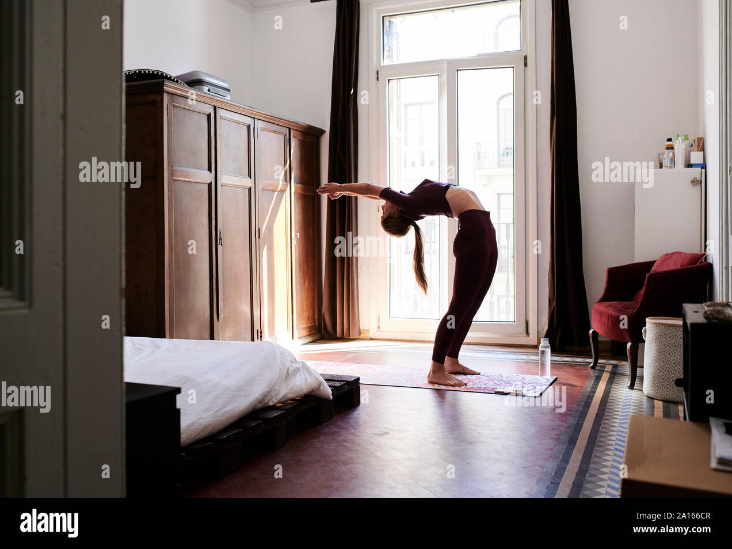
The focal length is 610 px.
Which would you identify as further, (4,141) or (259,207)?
(259,207)

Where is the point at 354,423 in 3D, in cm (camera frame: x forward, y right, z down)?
(319, -6, 78)

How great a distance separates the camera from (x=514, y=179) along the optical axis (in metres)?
5.61

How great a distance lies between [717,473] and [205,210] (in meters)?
4.01

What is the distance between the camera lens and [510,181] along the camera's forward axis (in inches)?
223

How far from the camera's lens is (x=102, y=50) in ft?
3.65

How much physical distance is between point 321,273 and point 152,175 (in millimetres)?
2388

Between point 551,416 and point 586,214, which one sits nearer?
point 551,416

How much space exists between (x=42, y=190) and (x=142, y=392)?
583 millimetres

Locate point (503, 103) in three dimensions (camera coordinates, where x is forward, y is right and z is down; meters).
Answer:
(5.66, 1.28, -1.59)

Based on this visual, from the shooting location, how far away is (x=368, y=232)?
241 inches

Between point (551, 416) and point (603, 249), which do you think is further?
point (603, 249)

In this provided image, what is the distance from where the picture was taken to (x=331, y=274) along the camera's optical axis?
6.09m

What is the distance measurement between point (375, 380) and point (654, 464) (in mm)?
3040

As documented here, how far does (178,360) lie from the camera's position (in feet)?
9.17

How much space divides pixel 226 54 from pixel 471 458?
16.5ft

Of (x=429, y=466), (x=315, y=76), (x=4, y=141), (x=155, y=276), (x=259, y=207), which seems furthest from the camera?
(x=315, y=76)

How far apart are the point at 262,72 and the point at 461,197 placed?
3.47 meters

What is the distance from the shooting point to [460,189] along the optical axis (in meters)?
4.10

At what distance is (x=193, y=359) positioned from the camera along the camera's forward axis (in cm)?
283

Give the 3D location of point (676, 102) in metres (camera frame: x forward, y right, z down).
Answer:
(5.08, 2.59, -1.44)

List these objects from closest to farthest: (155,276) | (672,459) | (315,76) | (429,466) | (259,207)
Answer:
1. (672,459)
2. (429,466)
3. (155,276)
4. (259,207)
5. (315,76)

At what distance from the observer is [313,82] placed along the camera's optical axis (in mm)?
6312
